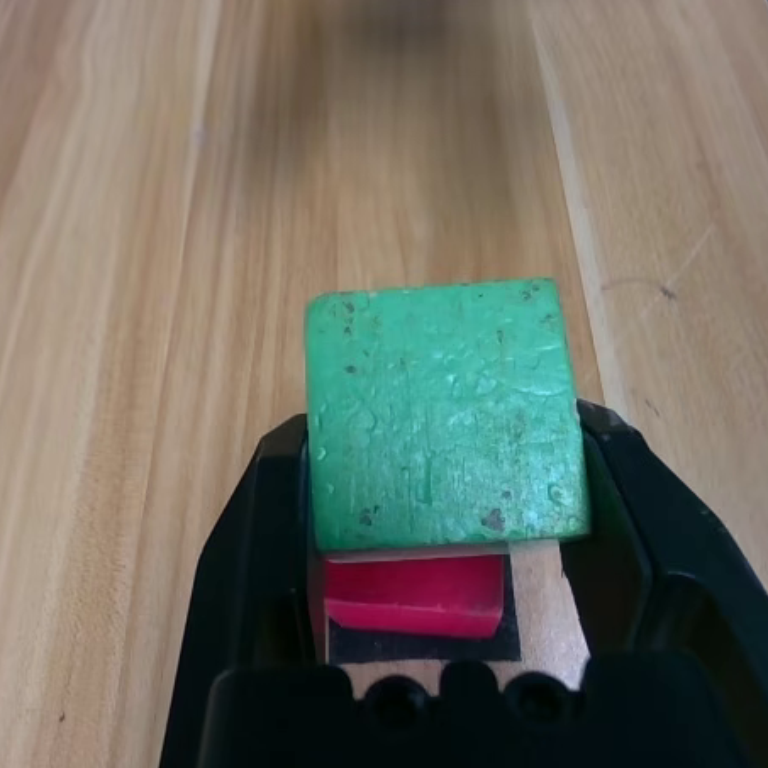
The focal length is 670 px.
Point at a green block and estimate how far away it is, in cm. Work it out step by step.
Location: (446, 441)
Edges: (309, 428), (576, 409)
Apparent span = sqrt((576 - 309)^2 + (428 - 409)^2) = 268 px
Real span: about 4.0 cm
Depth = focal length * real span / apparent span = 670 * 4.0 / 268 = 10.0 cm
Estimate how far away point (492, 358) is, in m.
0.101
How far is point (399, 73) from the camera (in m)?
0.274
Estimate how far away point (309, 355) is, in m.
0.105
